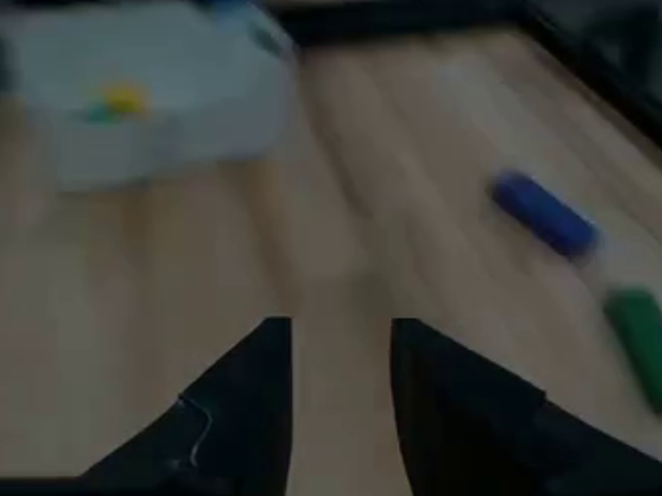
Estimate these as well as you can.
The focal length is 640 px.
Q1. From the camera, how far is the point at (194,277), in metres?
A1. 0.393

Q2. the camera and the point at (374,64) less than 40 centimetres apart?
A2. no

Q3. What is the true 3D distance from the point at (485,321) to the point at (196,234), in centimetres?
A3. 19.1

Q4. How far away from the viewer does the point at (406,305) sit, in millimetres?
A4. 379

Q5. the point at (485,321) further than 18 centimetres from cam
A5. yes

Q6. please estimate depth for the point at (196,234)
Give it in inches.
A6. 16.7

